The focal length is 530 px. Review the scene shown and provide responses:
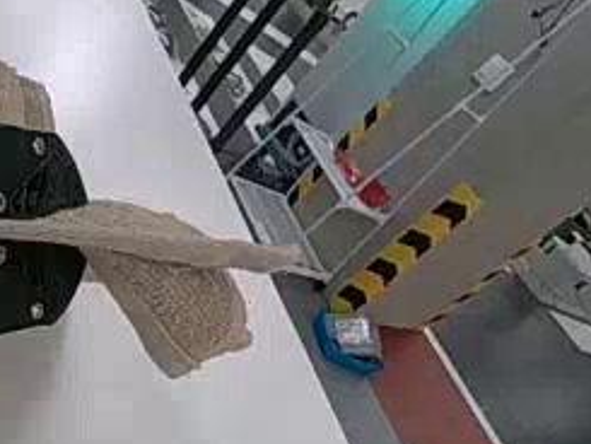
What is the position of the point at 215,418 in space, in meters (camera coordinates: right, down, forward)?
(-0.055, 0.135, 0.356)

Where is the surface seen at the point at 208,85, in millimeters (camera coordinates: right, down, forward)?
(-426, -663, 2530)

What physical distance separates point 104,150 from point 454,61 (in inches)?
82.44

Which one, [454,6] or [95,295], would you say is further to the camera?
[454,6]

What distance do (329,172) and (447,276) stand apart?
87.1 centimetres

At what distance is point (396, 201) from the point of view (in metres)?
2.269

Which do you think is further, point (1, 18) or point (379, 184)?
point (379, 184)

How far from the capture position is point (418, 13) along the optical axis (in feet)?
8.046

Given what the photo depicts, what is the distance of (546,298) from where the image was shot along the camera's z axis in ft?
20.798

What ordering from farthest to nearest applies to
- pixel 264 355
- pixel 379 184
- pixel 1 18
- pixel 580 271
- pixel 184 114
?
pixel 580 271 > pixel 379 184 > pixel 184 114 > pixel 1 18 > pixel 264 355

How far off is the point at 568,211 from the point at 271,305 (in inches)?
95.03

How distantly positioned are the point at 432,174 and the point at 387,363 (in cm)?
92.3

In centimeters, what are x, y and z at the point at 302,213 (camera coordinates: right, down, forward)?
(3.1, -4.2, 264.0)

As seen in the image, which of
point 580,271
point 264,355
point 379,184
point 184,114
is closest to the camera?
point 264,355

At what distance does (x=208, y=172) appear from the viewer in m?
0.597

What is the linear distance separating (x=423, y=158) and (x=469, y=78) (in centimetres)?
37.9

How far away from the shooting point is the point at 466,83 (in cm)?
223.4

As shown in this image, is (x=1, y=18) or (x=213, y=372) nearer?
(x=213, y=372)

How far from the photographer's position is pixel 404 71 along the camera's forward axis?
2461 mm

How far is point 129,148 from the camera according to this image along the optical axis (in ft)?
1.723

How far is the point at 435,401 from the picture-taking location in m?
2.582

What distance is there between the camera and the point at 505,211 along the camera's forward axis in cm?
228.7

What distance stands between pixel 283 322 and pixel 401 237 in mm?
1823
